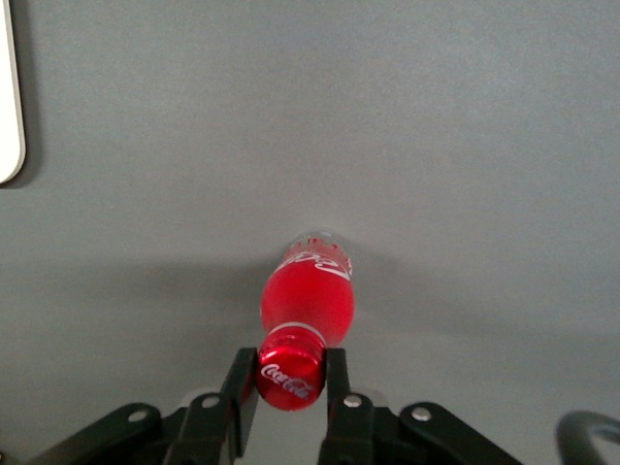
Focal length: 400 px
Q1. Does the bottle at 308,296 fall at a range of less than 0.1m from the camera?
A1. no

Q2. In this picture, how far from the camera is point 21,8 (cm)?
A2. 30.7cm

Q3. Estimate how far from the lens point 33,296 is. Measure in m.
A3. 0.346m

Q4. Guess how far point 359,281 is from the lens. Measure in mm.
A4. 324mm

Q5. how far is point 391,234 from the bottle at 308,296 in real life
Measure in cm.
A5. 14.7cm

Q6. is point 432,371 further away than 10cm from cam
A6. yes

